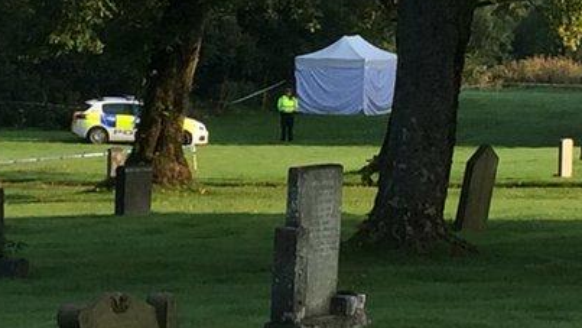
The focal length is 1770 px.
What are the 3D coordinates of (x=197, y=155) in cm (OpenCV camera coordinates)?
(-264, -24, 4969)

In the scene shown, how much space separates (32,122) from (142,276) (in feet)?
158

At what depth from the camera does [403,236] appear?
67.3ft

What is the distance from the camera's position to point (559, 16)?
118 feet

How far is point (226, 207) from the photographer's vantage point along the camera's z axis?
1241 inches

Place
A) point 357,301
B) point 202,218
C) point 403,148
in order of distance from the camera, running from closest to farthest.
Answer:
point 357,301
point 403,148
point 202,218

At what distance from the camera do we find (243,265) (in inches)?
818

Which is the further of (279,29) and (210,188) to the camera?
(279,29)

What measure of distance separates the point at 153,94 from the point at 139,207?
762 centimetres

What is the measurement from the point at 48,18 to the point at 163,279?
35.7 feet

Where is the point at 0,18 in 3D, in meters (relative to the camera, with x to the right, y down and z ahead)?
(-5.09, -2.55, 30.65)

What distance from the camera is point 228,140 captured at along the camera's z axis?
194 feet

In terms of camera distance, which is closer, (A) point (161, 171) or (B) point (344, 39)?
(A) point (161, 171)

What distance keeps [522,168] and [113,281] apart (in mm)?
26141

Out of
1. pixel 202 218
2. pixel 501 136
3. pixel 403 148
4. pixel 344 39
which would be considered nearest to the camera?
pixel 403 148

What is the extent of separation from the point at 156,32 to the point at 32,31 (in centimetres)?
366

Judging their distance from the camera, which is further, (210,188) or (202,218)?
(210,188)

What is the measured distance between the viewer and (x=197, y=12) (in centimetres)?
3513

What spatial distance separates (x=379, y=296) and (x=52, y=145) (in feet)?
132

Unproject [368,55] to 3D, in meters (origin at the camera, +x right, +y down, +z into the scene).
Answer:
(3.16, -4.40, 71.85)

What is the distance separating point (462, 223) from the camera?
24.3 m

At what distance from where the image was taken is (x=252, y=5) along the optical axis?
3663 centimetres

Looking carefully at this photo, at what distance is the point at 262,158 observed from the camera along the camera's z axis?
49033 millimetres
